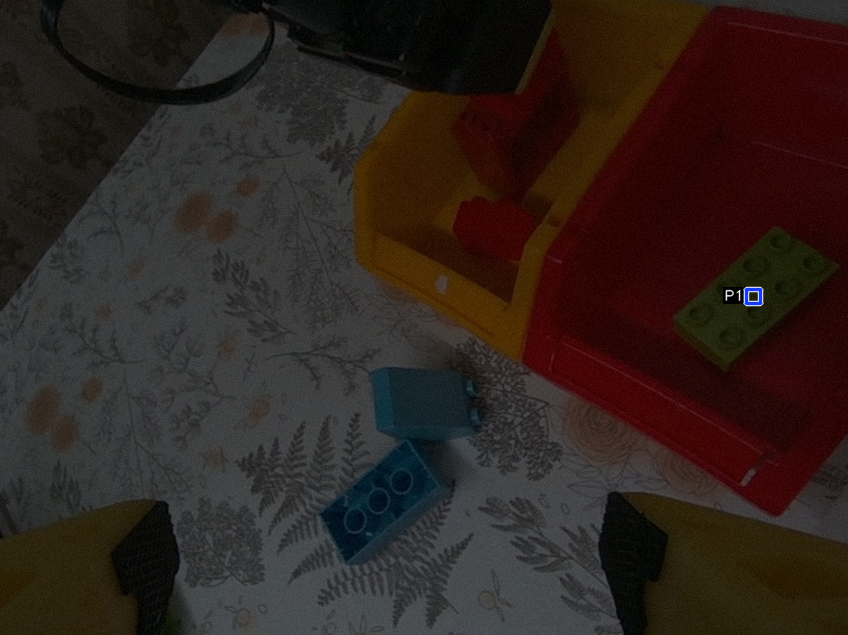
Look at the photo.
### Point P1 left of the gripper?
nope

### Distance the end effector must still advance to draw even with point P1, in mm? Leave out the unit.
168

